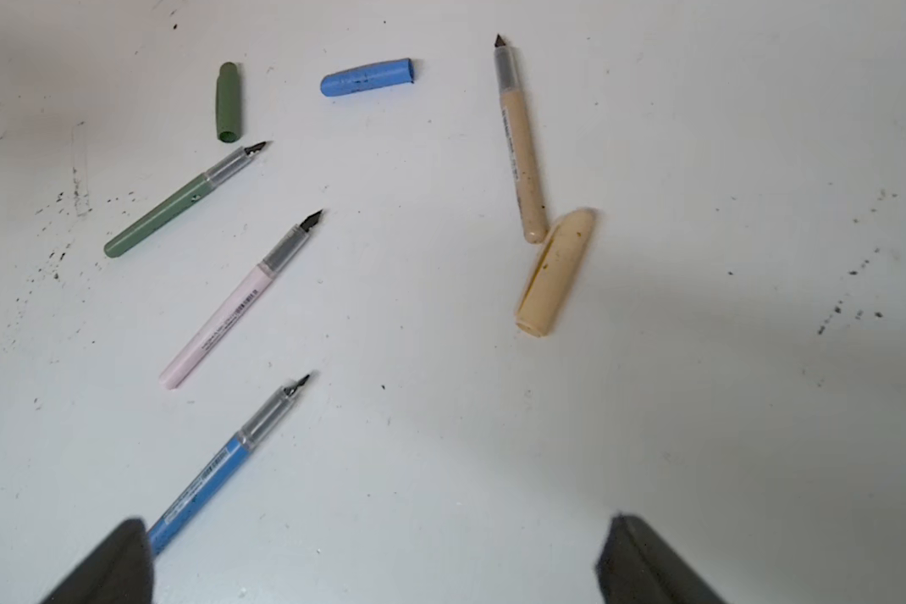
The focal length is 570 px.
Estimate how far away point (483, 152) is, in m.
0.304
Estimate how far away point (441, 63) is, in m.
0.339
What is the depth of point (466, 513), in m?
0.237
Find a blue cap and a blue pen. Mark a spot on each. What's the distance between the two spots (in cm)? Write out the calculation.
Blue cap: at (384, 74), depth ≈ 33.7 cm
Blue pen: at (271, 412), depth ≈ 27.8 cm
Gap across the image ≈ 17.9 cm
Depth gap = 33.7 - 27.8 = 5.9 cm
Distance = √(gap across the image² + depth gap²) = √(17.9² + 5.9²) = 18.8 cm
